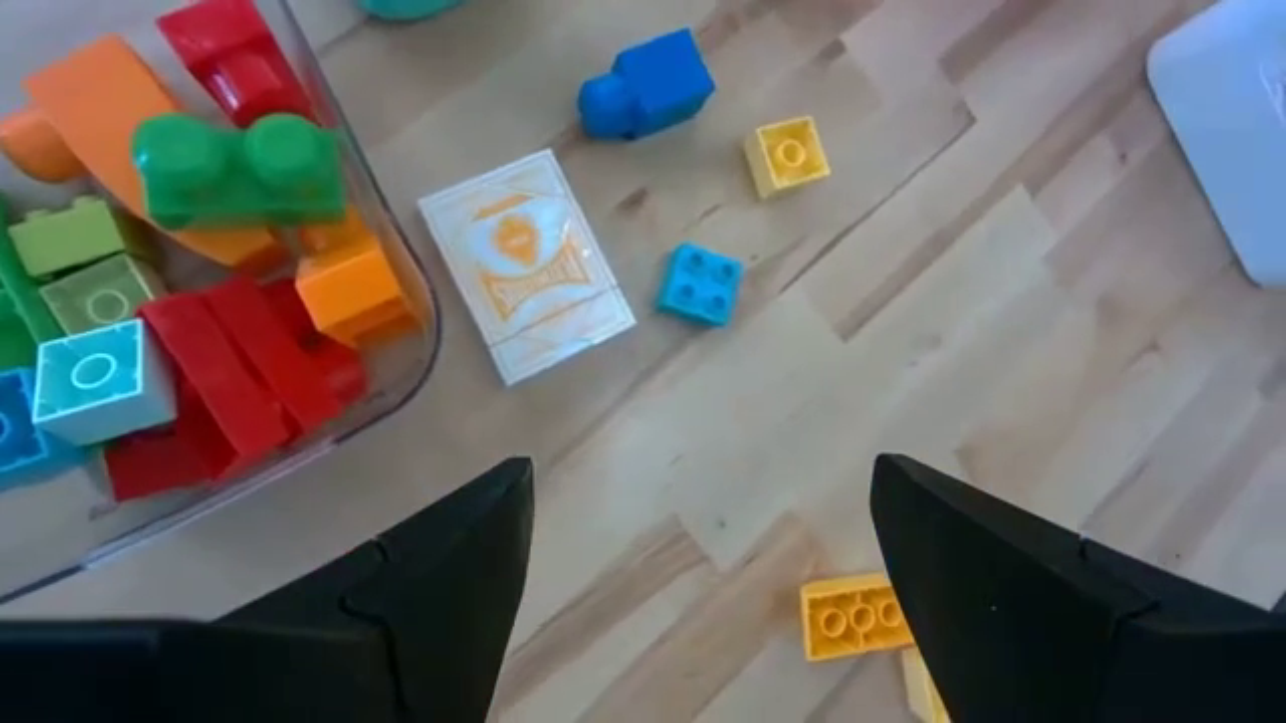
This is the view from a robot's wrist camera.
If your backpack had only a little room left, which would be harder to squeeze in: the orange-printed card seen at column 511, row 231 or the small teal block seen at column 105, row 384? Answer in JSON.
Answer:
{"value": "the orange-printed card"}
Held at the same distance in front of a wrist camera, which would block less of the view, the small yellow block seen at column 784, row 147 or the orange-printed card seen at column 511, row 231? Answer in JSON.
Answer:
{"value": "the small yellow block"}
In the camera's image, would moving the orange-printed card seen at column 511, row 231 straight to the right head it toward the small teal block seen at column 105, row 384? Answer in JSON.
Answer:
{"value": "no"}
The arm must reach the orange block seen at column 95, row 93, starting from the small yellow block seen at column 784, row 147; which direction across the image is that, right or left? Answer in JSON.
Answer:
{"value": "left"}
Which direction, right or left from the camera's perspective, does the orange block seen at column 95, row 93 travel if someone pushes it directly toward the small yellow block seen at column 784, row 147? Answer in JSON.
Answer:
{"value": "right"}
